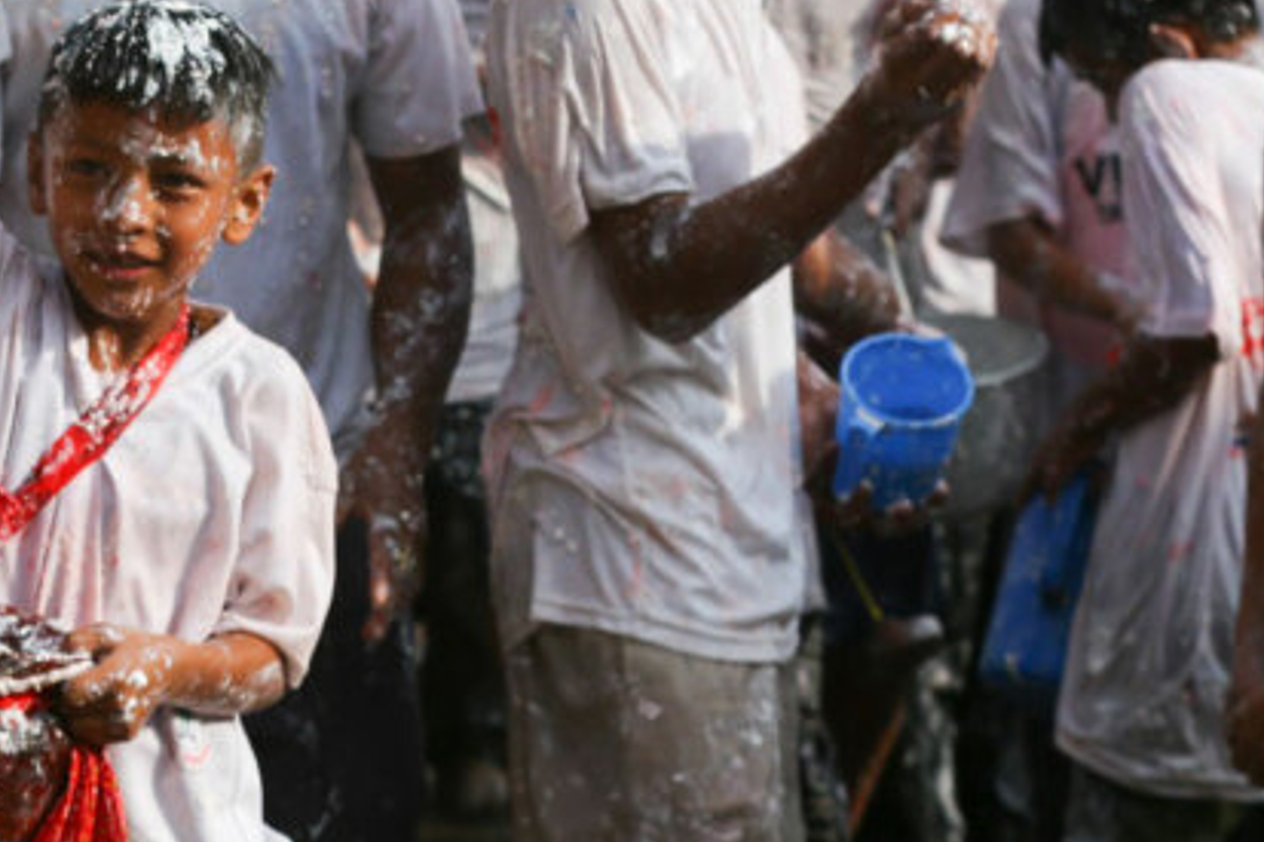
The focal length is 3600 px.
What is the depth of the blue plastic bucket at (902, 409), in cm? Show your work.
Opposite edges: (902, 331), (902, 506)
Actual size ≈ 22.4 cm
Size in the image = 506 - 331 = 175 px
Depth = focal length · actual size / size in the image = 3600 · 22.4 / 175 = 460.8 cm
